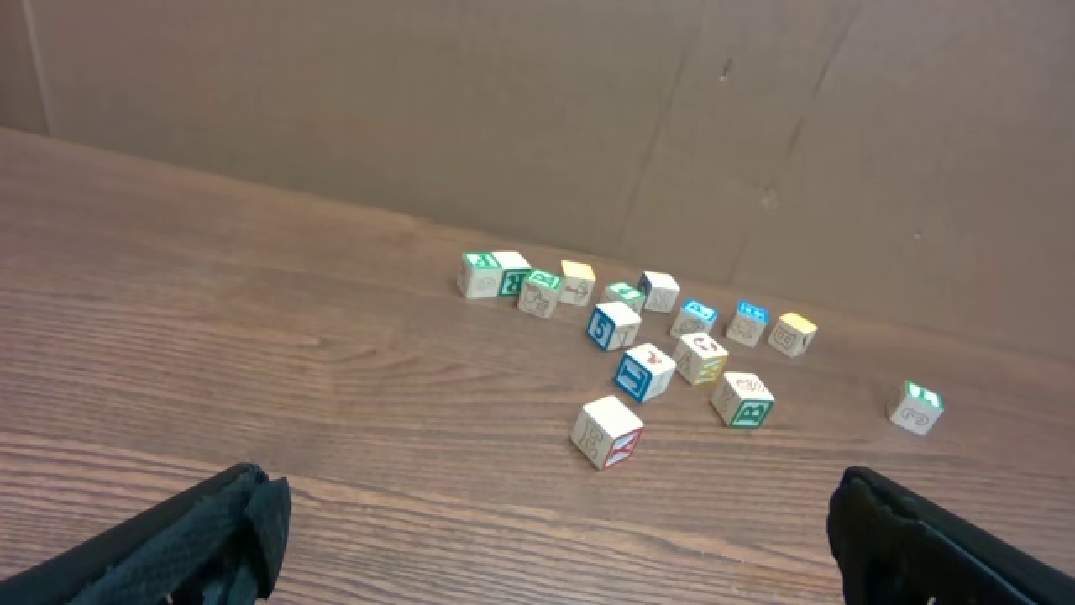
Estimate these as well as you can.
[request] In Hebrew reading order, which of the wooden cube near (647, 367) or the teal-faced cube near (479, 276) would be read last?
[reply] The teal-faced cube
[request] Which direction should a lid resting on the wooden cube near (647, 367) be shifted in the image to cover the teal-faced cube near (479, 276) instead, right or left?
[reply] Left
